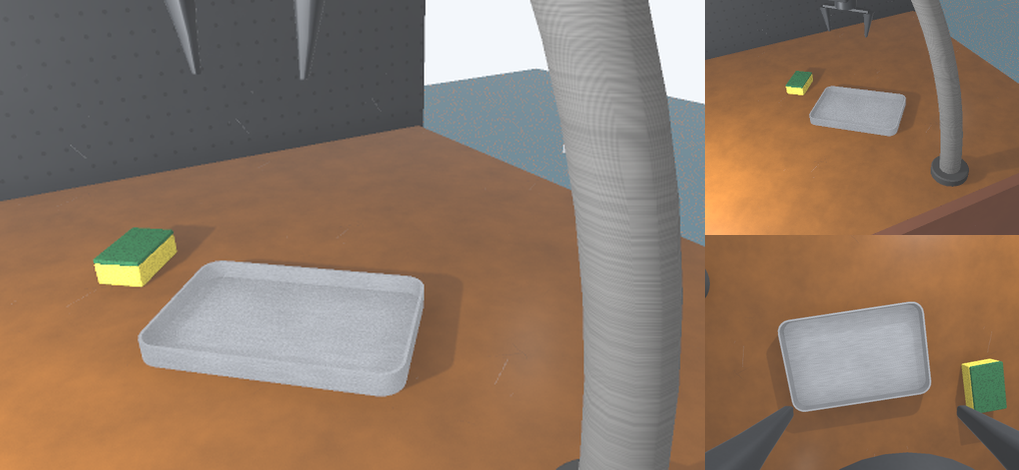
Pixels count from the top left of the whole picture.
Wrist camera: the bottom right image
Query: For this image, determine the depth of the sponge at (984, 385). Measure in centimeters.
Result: 35 centimeters.
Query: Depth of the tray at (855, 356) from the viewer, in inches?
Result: 15 inches.
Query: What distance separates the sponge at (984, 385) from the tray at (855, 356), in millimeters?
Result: 239 millimeters.
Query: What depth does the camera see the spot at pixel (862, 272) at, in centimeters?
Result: 35 centimeters.
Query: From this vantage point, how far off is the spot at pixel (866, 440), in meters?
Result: 0.40 meters.
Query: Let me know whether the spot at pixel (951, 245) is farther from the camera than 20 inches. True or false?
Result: False.
